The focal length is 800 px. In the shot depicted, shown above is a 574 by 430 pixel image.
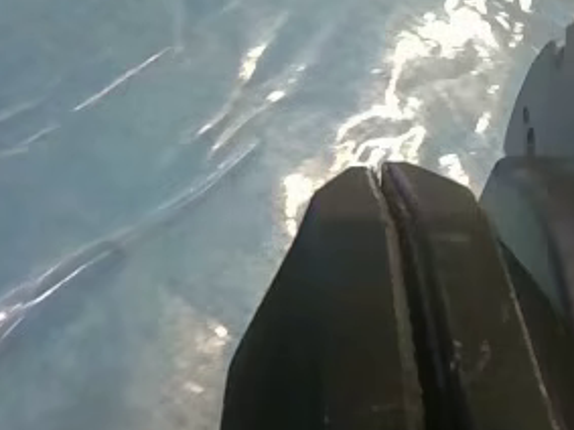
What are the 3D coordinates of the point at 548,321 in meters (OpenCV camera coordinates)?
(0.023, 0.009, 0.070)

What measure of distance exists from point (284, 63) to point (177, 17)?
3.9 centimetres

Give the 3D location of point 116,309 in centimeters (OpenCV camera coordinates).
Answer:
(-3.5, 1.9, 16.8)

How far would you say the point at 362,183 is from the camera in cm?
8.7

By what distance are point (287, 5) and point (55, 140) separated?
13.3cm

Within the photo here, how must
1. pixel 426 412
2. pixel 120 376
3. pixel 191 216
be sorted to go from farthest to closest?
pixel 191 216 > pixel 120 376 > pixel 426 412

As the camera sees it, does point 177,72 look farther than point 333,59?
No

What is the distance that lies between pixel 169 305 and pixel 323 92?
0.378ft

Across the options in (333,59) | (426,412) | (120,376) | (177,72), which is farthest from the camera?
(333,59)

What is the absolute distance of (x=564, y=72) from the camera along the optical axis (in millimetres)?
123

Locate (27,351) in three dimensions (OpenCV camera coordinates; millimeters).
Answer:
(-48, 25, 153)

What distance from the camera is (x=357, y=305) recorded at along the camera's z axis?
6.9 centimetres

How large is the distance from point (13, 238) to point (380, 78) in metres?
0.16

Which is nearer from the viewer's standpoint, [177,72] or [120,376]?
[120,376]

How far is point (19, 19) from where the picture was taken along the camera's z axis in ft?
0.72

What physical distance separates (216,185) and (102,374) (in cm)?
6.7

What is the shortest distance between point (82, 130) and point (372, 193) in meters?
0.13

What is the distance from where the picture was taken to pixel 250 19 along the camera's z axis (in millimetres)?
277

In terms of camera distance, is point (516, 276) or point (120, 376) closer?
point (516, 276)

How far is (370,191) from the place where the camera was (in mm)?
85

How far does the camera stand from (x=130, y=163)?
20.1 cm

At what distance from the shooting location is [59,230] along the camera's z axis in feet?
0.57

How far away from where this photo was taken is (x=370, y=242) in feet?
0.25
